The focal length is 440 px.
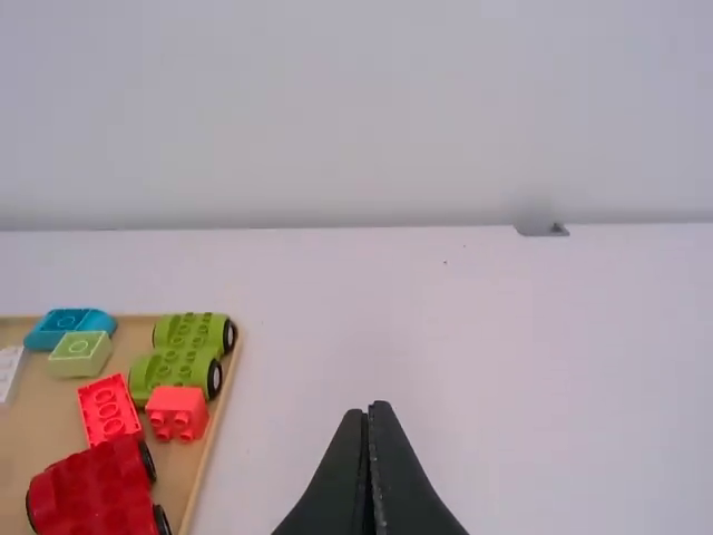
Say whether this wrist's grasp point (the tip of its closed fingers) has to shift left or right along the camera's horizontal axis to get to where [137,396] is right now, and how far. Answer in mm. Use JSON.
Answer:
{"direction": "left", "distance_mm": 163}

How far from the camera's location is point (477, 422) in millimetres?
315

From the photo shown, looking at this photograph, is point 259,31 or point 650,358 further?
point 259,31

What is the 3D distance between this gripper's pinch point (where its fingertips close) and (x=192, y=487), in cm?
22.8

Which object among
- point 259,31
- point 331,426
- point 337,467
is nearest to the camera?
point 337,467

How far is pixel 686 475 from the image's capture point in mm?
282

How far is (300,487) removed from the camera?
0.899 ft

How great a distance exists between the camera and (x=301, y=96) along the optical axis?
1.669ft

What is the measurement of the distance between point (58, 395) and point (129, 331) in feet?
0.25

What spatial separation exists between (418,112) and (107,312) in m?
0.40

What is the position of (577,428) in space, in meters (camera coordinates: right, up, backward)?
(0.152, -0.113, -0.311)

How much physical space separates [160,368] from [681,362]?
16.61 inches

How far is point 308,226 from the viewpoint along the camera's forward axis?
0.60m

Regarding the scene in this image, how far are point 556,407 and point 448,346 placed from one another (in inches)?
3.84

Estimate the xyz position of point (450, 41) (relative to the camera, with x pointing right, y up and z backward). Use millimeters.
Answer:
(94, 257, -483)

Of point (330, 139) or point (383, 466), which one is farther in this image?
point (330, 139)

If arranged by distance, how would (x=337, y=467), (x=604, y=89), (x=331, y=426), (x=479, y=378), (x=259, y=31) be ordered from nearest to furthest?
(x=337, y=467) → (x=331, y=426) → (x=479, y=378) → (x=259, y=31) → (x=604, y=89)

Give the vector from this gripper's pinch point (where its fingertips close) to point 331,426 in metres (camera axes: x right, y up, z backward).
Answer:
(-0.025, -0.077, -0.217)

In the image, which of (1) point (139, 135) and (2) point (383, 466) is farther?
(1) point (139, 135)

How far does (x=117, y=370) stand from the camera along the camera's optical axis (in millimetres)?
351

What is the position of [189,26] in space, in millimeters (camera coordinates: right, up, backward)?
(-190, 265, -464)

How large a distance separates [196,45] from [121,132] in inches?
5.67

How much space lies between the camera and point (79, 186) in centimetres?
55.7

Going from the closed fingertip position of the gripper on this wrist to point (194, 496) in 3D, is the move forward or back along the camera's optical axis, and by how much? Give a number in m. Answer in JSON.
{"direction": "forward", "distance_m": 0.165}

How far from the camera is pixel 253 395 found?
13.20 inches

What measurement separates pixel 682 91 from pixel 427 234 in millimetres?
351

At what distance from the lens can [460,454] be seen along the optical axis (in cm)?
29.4
